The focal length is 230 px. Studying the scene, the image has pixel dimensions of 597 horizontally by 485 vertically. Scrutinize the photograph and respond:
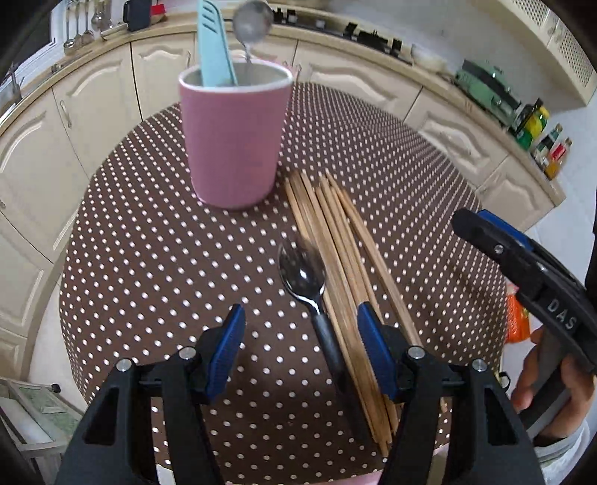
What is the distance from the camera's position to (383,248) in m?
0.202

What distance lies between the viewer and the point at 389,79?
50.8 cm

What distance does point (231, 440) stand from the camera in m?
0.104

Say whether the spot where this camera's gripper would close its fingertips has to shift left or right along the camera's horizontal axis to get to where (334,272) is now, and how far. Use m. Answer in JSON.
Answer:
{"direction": "right", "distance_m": 0.027}

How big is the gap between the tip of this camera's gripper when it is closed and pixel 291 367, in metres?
0.044

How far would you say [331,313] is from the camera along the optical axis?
0.161 m

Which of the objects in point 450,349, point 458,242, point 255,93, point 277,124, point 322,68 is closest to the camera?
point 255,93

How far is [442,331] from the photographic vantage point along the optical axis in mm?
174

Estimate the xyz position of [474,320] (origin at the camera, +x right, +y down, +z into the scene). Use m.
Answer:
(0.189, 0.077, 0.187)

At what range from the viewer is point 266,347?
0.143 m

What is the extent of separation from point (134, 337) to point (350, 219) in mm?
205

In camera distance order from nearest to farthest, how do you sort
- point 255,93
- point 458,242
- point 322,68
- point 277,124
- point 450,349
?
point 255,93 < point 277,124 < point 450,349 < point 458,242 < point 322,68

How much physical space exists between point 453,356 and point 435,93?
2.314 feet

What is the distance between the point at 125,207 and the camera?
16.4 cm

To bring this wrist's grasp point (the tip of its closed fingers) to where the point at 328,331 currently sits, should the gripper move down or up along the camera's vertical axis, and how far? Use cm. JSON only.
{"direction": "down", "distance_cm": 2.2}

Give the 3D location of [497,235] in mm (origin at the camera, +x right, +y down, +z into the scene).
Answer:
(115, -8, 97)

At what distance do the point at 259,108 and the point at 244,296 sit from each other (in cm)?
12.3

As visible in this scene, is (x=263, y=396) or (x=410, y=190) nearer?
(x=263, y=396)

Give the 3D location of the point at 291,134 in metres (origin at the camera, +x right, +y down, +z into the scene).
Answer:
(-0.011, -0.141, 0.257)

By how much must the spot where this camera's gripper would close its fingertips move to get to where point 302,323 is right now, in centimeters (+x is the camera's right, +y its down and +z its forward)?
(0.1, 1.6, 2.3)

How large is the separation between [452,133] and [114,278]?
2.867 ft

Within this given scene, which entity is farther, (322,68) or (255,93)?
(322,68)

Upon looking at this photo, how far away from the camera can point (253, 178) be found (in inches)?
6.63

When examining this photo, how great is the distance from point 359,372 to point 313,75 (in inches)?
30.29

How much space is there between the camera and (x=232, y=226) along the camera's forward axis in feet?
0.587

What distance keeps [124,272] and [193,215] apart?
75mm

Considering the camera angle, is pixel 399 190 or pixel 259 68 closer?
pixel 259 68
